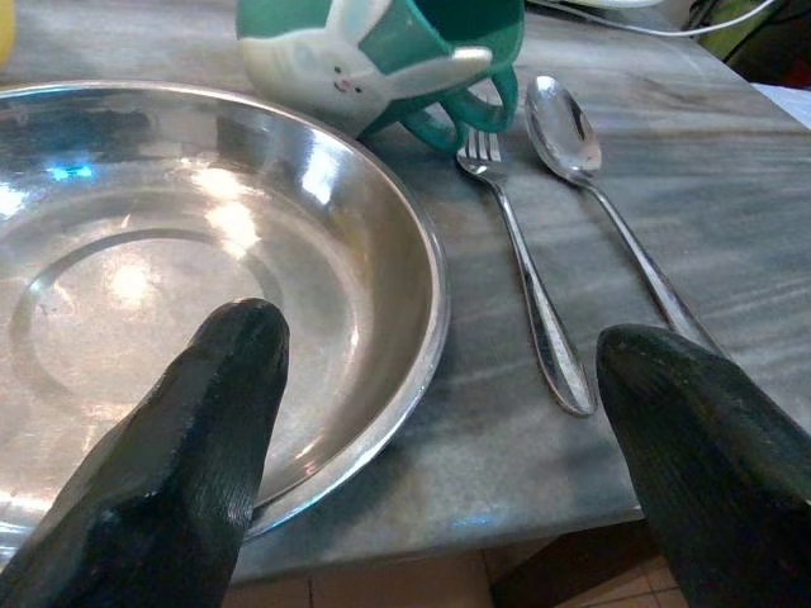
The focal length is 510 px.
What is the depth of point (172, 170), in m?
0.182
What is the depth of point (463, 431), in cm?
15.1
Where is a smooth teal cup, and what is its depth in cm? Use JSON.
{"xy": [361, 66], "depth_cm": 17.3}
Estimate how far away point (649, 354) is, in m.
0.082
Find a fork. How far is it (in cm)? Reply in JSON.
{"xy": [479, 161], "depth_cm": 24.6}
